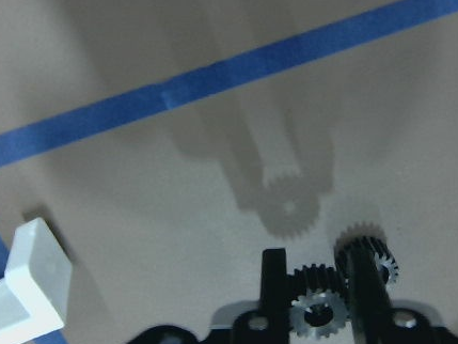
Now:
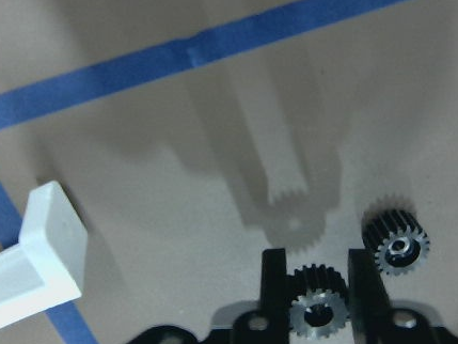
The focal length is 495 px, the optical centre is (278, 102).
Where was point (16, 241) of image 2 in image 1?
[3, 276]
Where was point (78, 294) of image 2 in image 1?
[61, 324]
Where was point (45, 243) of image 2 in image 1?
[29, 277]
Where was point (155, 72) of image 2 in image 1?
[132, 114]
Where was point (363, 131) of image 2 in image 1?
[331, 164]
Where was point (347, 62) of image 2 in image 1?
[313, 101]
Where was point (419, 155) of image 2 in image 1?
[385, 185]
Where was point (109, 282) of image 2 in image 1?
[93, 311]
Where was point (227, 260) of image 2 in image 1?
[206, 287]
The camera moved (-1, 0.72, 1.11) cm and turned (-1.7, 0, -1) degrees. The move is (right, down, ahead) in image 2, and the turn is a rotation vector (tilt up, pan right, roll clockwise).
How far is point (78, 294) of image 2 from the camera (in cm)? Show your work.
Match in image 1: (61, 324)
Lens distortion: small
Without the rotation = (61, 324) rotated by (1.7, 0, 1) degrees = (60, 303)
Shift in x = 60 − 78 = -18 px
Pixels from centre = 60 − 278 = -218 px
Depth = (focal length × move right − pixels from centre × move ahead) ÷ shift = (495 × (-1) − (-218) × 1.11) ÷ (-18) = (-495 − (-241.98)) ÷ (-18) = -253.02 ÷ (-18) = 14.1 cm
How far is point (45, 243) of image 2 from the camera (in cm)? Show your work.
Match in image 1: (29, 277)
Lens distortion: small
Without the rotation = (29, 277) rotated by (1.7, 0, 1) degrees = (29, 256)
Shift in x = 29 − 45 = -16 px
Pixels from centre = 29 − 278 = -249 px
Depth = (focal length × move right − pixels from centre × move ahead) ÷ shift = (495 × (-1) − (-249) × 1.11) ÷ (-16) = (-495 − (-276.39)) ÷ (-16) = -218.61 ÷ (-16) = 13.7 cm
